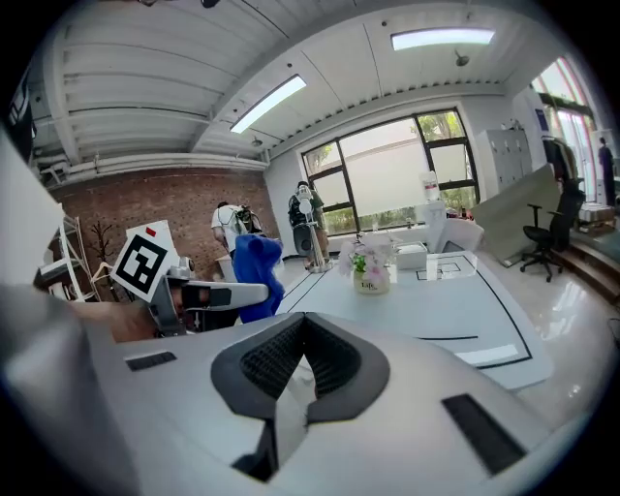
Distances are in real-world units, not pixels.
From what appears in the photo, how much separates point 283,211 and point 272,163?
1318mm

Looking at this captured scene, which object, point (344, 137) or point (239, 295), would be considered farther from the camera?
point (344, 137)

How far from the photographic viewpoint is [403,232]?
2.46 meters

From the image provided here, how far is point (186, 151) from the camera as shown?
78.32 inches

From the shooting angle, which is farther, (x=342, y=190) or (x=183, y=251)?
(x=342, y=190)

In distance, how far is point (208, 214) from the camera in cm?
247.0

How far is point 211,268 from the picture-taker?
2419 millimetres

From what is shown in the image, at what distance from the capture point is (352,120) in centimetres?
232.9

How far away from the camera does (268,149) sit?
327.4 centimetres

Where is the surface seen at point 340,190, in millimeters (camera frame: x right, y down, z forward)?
(718, -1196, 3162)

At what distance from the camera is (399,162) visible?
2404mm

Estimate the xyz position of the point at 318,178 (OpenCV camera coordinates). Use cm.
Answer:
(22.7, -154.6, 333.3)

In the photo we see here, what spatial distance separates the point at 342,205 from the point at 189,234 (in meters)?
3.14

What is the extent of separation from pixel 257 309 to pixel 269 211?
152.71 inches

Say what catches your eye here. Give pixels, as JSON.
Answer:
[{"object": "tall windows", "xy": [402, 184]}]

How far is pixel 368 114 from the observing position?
2.15 meters

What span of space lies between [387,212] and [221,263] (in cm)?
339.5

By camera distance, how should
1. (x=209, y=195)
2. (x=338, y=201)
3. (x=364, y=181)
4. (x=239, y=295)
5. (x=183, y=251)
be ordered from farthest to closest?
(x=338, y=201), (x=364, y=181), (x=209, y=195), (x=183, y=251), (x=239, y=295)
